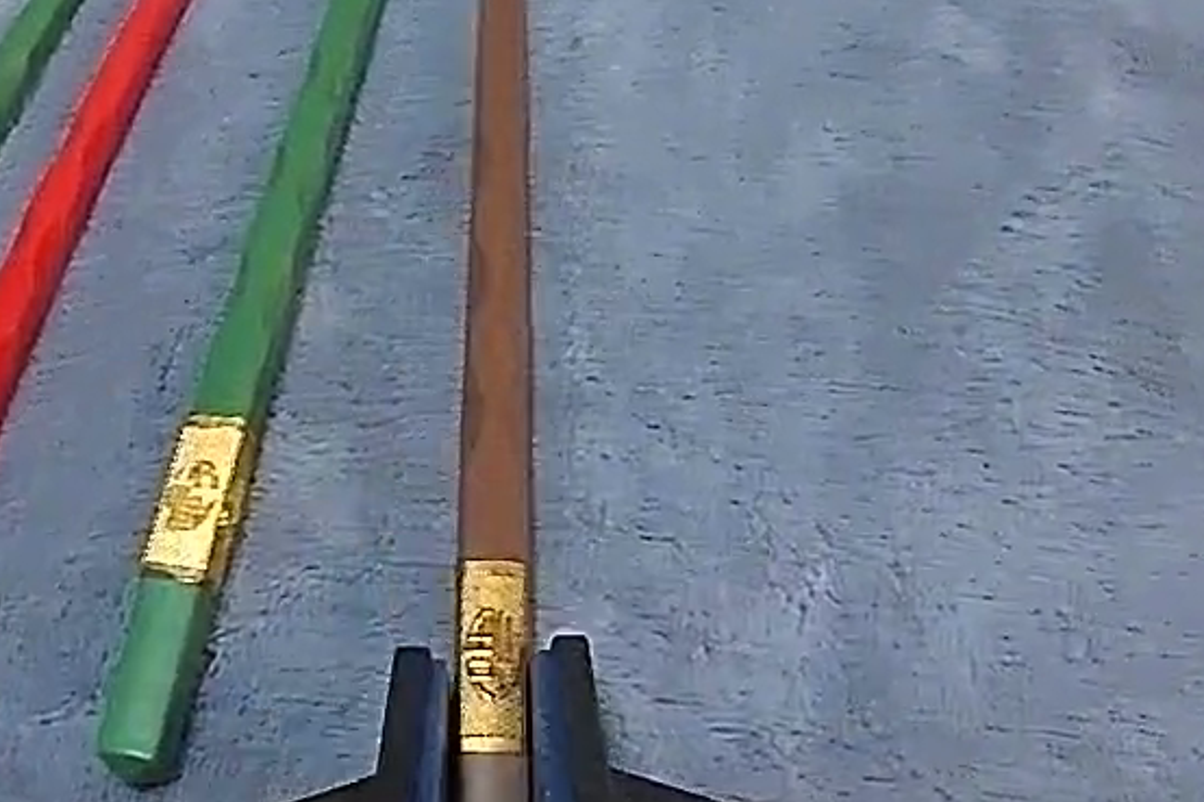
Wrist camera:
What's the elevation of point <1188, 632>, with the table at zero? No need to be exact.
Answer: roughly 0 inches
